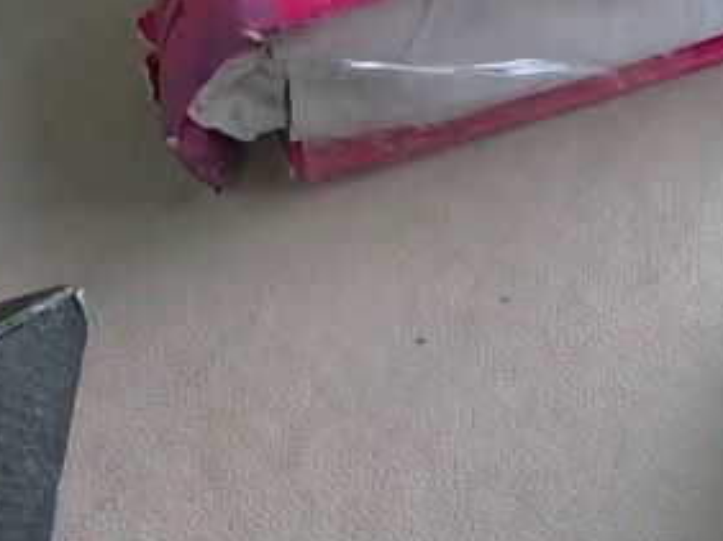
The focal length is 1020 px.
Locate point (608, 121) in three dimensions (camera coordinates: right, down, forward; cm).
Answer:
(2.9, -1.8, 11.8)

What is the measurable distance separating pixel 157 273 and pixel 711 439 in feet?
0.197

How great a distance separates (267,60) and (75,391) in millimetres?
39

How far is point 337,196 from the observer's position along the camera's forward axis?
11.6 cm

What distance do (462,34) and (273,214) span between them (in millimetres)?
30

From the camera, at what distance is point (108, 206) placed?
0.384ft

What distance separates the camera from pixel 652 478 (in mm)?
97

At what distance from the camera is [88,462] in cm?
10.2

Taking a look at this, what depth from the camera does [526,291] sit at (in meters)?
0.108

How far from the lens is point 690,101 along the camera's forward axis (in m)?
0.119

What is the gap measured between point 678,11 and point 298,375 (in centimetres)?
5.8

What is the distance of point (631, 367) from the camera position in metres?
0.103

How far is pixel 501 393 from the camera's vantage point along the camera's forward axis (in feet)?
0.336

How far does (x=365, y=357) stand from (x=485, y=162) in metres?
0.028

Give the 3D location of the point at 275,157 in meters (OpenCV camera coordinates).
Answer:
(-0.010, -0.013, 0.119)

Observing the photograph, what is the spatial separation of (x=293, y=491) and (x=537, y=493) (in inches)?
0.91

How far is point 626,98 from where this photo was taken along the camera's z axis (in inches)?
4.72

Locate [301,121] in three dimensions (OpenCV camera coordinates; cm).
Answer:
(-0.6, -1.5, 10.5)
